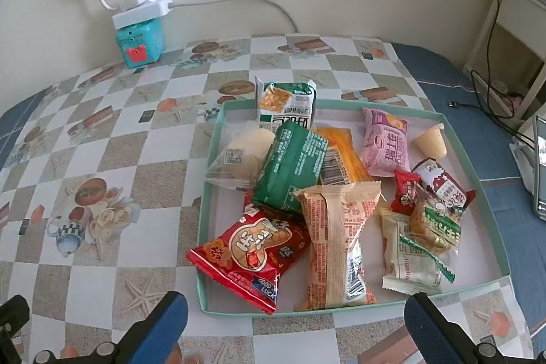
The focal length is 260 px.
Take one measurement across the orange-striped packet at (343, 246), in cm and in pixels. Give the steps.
Real size: about 8.8 cm
Edges: (337, 185), (349, 304)
Size in pixels = sqrt((349 - 337)^2 + (304 - 185)^2) = 120 px
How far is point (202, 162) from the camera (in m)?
0.271
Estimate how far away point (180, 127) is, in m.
0.296
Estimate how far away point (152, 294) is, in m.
0.201
